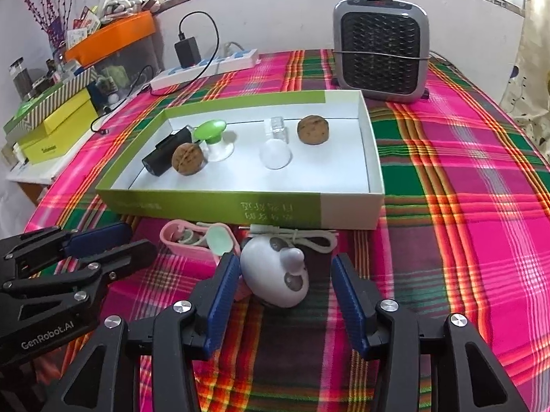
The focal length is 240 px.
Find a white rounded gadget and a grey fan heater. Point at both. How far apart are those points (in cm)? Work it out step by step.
White rounded gadget: pixel (272, 267), depth ~ 12.4 cm
Grey fan heater: pixel (382, 36), depth ~ 21.2 cm
Difference across the image ~ 24.5 cm
Depth difference = 21.2 - 12.4 = 8.8 cm
Straight-line distance = sqrt(difference across the image**2 + depth difference**2) = sqrt(24.5**2 + 8.8**2) = 26.0 cm
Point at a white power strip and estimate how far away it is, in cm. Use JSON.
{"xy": [245, 59], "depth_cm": 42.4}
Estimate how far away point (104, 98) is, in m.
0.518
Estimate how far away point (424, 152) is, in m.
0.200
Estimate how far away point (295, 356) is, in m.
0.110
